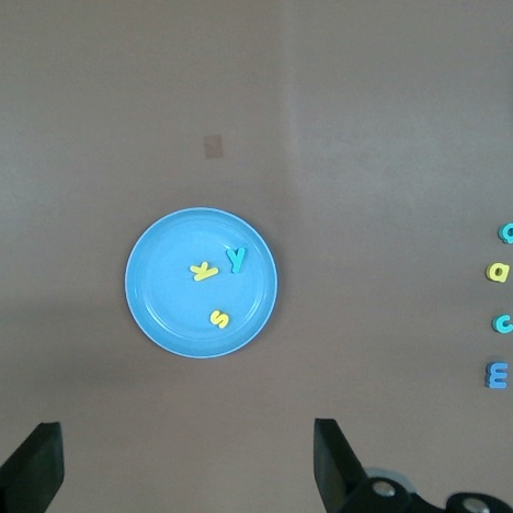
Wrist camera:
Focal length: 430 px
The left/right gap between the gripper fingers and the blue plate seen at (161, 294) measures 65 mm to the left.
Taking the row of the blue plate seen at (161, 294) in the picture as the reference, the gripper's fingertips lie below it.
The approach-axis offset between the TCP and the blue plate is 410 mm.
